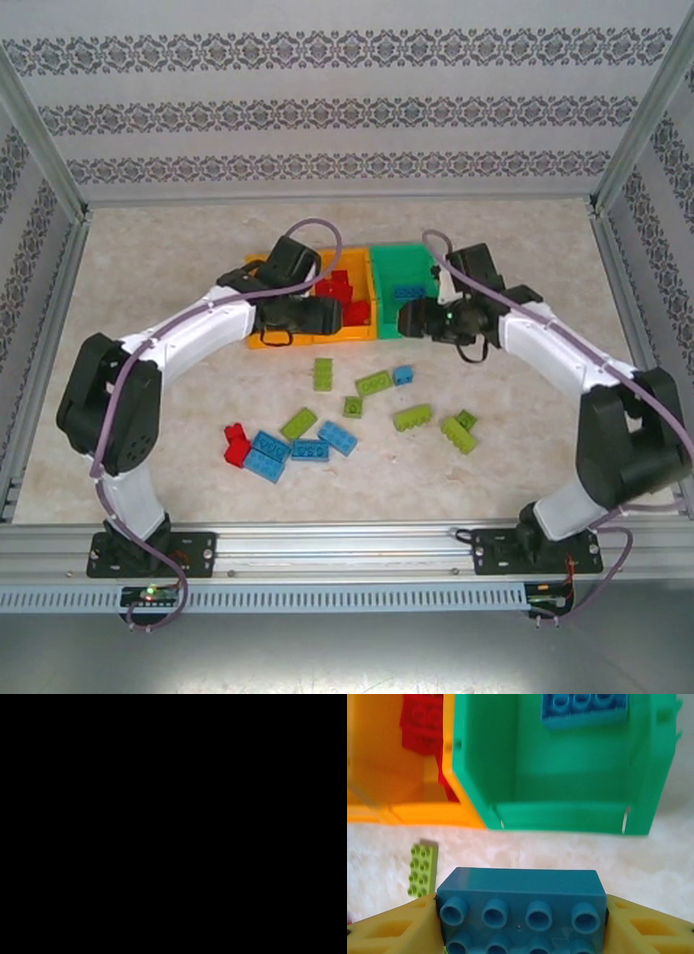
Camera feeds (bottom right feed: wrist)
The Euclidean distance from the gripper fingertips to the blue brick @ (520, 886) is 2 centimetres.
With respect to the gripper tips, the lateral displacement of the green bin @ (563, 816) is 3 centimetres to the right.
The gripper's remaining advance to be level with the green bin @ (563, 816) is 7 centimetres.
